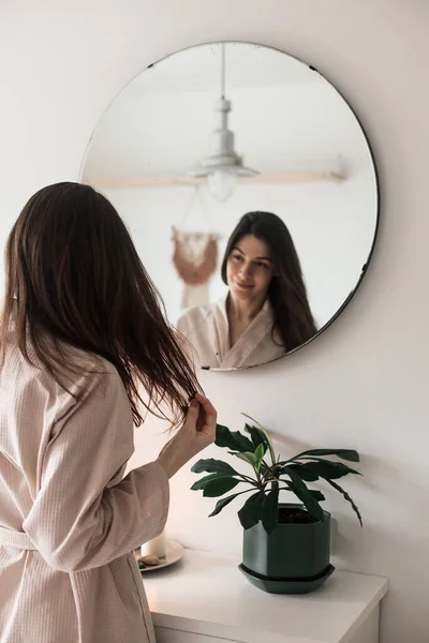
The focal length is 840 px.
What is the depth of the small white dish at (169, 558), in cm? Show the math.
Opposite edges: (139, 568), (182, 547)
Actual span ≈ 10.8 cm
Span in pixels = √((182 - 139)² + (568 - 547)²) = 48 px
Depth = focal length × actual span / span in pixels = 840 × 10.8 / 48 = 189.0 cm
